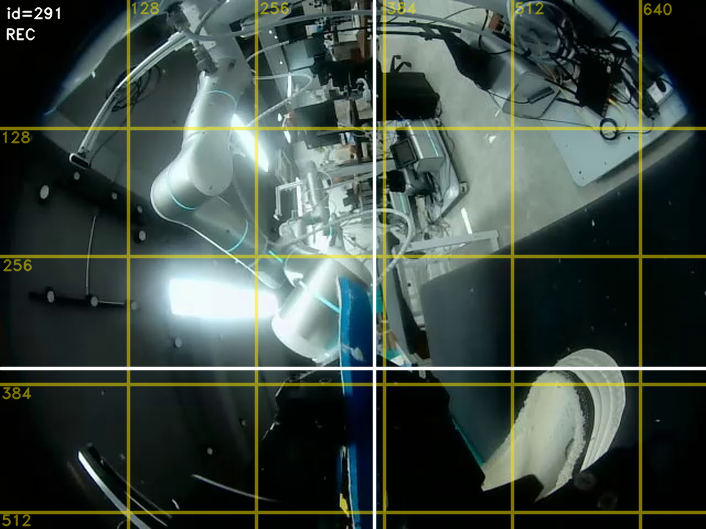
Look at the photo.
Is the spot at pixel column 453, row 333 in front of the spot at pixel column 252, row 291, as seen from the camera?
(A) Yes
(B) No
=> A
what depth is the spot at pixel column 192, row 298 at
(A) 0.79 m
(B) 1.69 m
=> B
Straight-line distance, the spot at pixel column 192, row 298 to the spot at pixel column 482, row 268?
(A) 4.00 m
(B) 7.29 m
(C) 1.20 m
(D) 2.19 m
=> D
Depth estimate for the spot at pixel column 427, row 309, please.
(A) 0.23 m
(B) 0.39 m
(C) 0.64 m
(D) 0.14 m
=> C
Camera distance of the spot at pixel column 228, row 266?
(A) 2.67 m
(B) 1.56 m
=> A
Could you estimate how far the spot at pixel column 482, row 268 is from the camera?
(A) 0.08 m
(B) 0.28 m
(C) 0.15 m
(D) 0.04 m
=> B
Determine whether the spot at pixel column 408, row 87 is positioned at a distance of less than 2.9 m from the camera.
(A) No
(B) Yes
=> B
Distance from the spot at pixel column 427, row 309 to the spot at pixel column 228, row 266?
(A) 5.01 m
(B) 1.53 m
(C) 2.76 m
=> C
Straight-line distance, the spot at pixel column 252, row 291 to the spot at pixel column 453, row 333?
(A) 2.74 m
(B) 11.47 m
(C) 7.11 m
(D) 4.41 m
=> A
